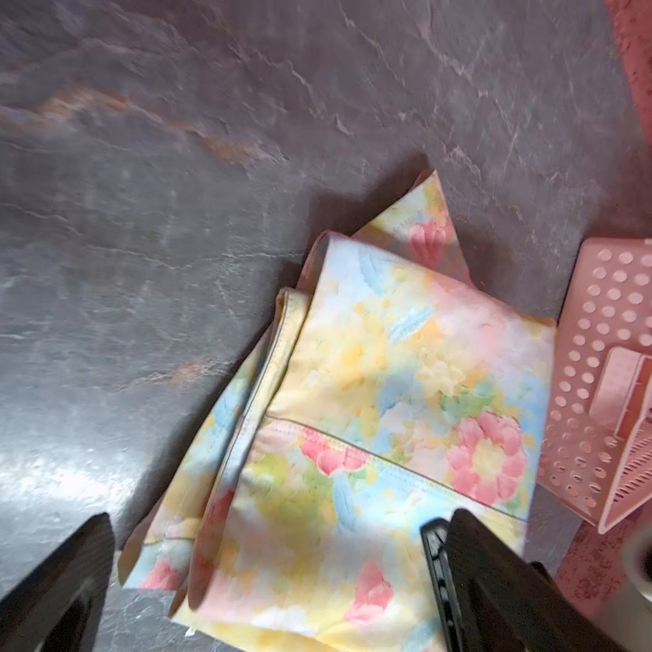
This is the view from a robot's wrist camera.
Fingertips: closer than 200 mm to the skirt near (382, 394)? Write 1 for yes and 0 for no.
1
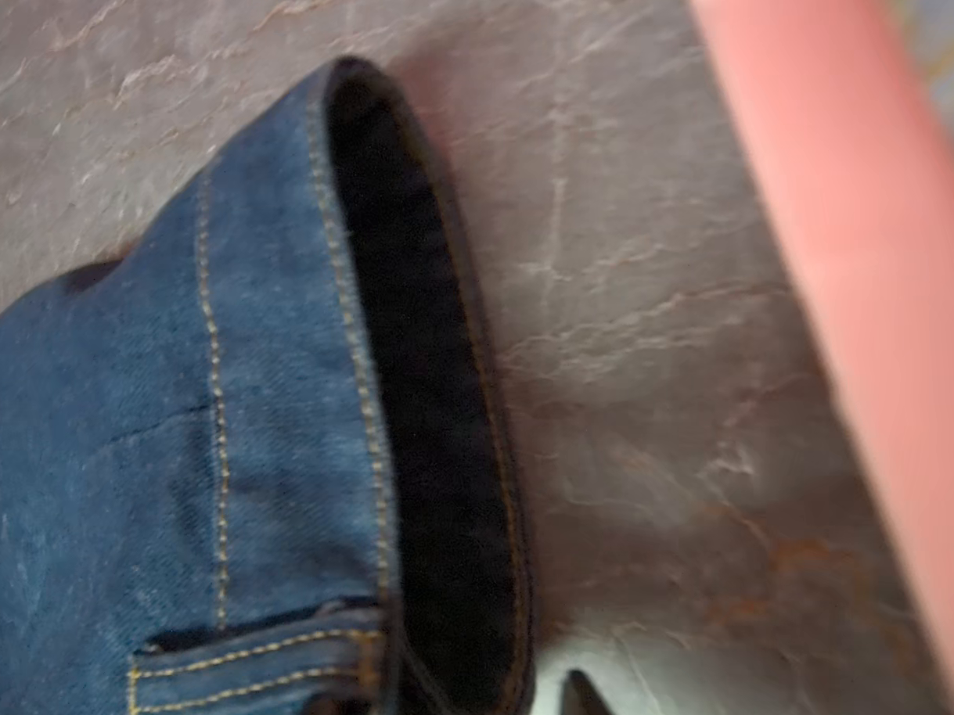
Fingertips: closer than 300 mm to the denim skirt near (67, 479)? Write 1 for yes and 0 for no.
1
